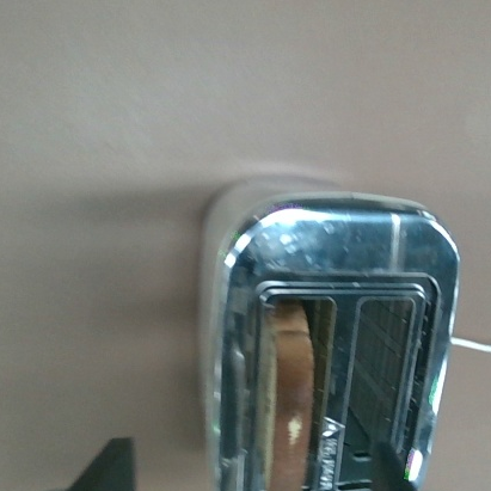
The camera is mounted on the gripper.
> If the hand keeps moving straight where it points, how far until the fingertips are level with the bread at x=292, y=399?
I'd say 2.9 in.
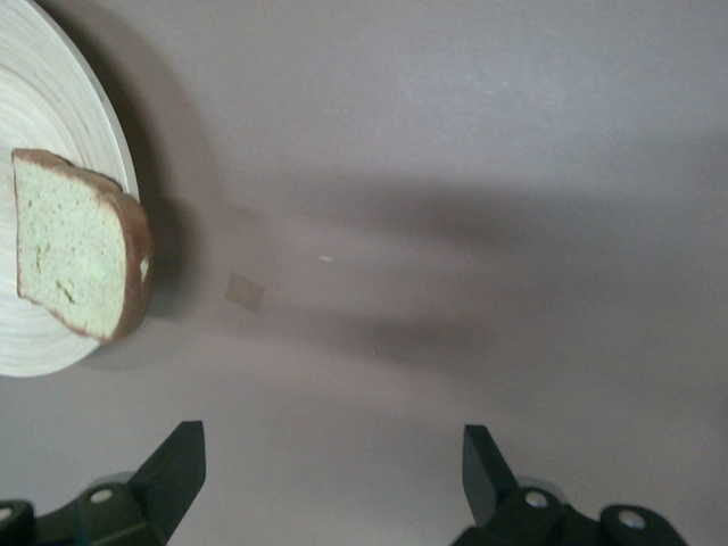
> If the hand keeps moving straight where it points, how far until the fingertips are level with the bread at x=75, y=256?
I'd say 5.4 in.
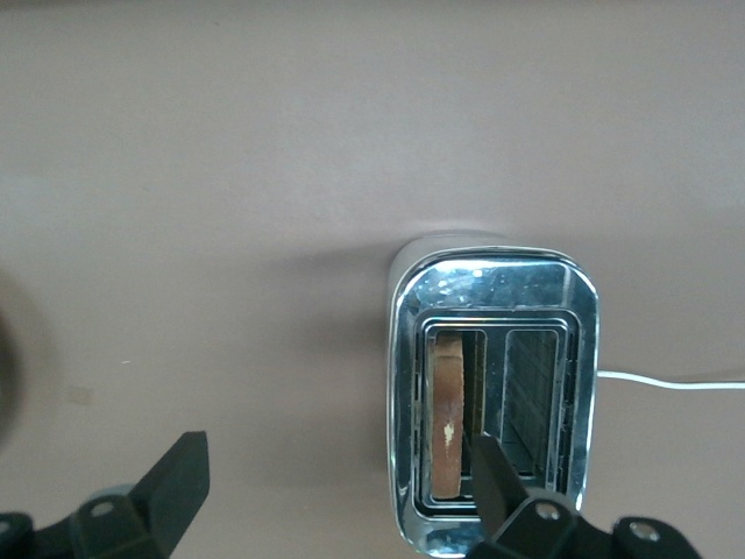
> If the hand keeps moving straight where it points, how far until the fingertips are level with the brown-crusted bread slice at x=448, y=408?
I'd say 4.8 in.
